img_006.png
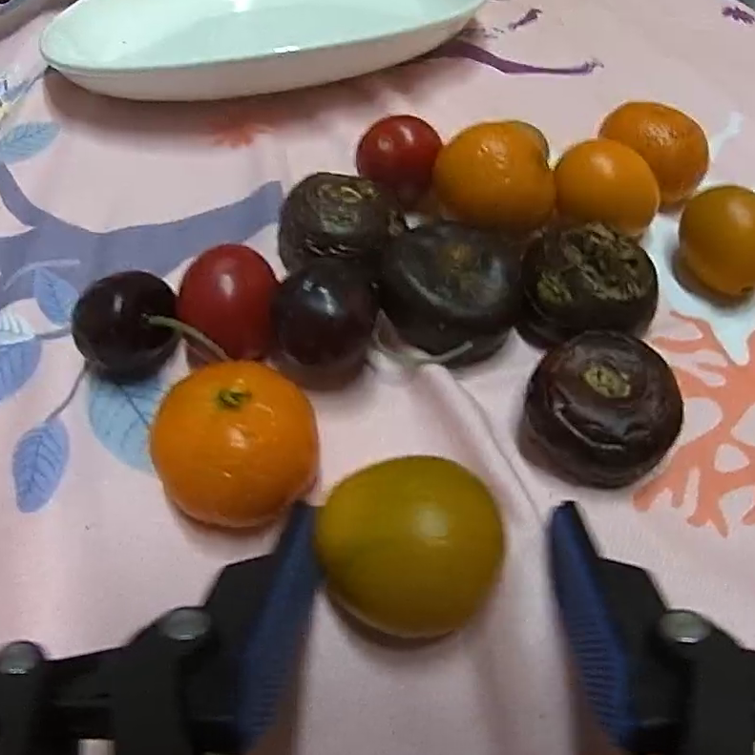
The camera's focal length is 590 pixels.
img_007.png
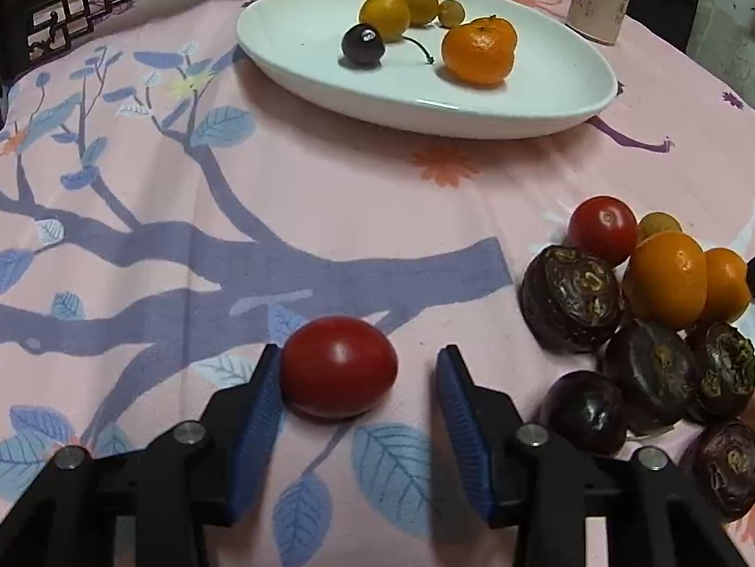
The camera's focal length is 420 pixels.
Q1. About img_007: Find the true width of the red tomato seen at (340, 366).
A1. 32 millimeters

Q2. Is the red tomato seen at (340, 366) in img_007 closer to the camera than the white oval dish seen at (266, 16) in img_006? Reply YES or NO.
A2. YES

